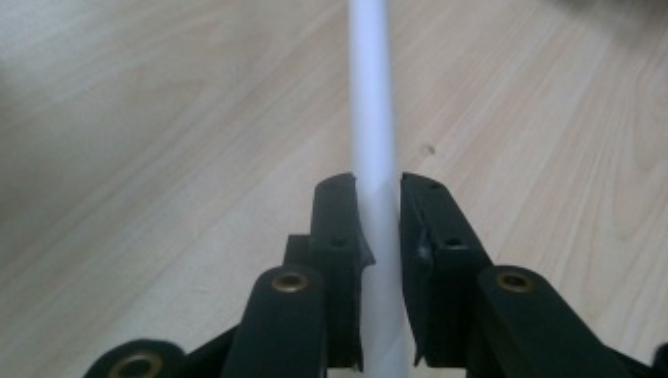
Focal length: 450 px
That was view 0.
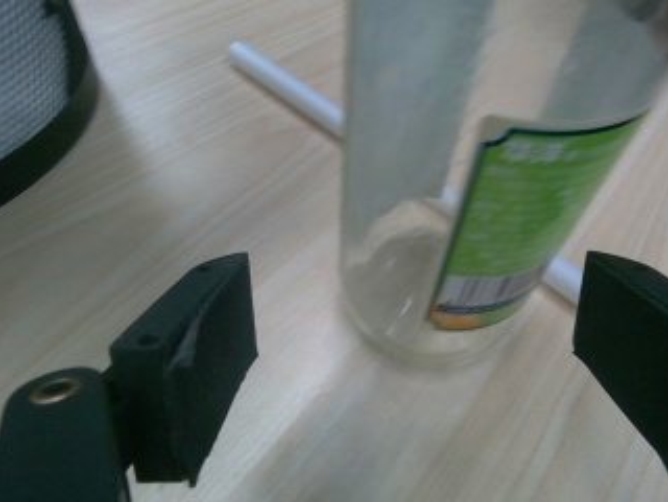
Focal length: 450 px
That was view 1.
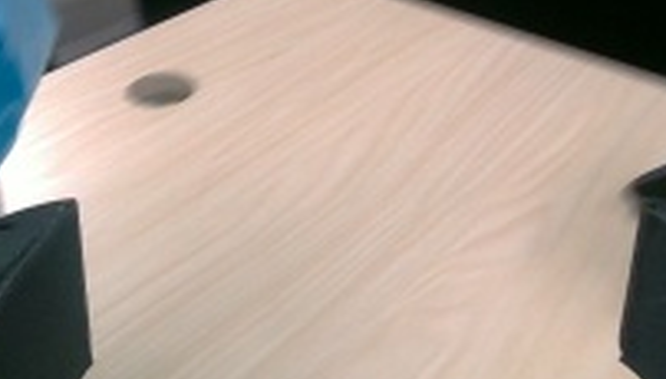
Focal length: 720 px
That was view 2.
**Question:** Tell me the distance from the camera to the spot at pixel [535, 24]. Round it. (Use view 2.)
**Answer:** approximately 136 cm

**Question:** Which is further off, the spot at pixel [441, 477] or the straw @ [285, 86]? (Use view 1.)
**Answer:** the straw @ [285, 86]

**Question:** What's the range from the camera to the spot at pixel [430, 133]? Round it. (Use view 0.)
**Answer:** approximately 19 cm

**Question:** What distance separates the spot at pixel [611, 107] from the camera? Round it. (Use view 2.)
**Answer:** approximately 53 cm

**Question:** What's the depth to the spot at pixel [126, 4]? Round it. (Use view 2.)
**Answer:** approximately 185 cm

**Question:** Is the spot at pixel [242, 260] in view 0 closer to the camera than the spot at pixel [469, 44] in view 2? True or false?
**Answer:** true

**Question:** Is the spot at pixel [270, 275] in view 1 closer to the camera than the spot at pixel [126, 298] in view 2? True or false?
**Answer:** true

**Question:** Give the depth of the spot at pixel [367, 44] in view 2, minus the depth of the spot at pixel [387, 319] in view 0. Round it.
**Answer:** 50 cm

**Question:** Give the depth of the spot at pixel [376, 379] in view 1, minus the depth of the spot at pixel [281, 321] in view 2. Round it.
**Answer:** -21 cm

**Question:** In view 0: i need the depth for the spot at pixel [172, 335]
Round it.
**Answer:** approximately 13 cm

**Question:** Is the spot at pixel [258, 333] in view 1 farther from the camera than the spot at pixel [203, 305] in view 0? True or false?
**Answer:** true

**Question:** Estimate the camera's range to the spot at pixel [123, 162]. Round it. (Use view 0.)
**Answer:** approximately 16 cm

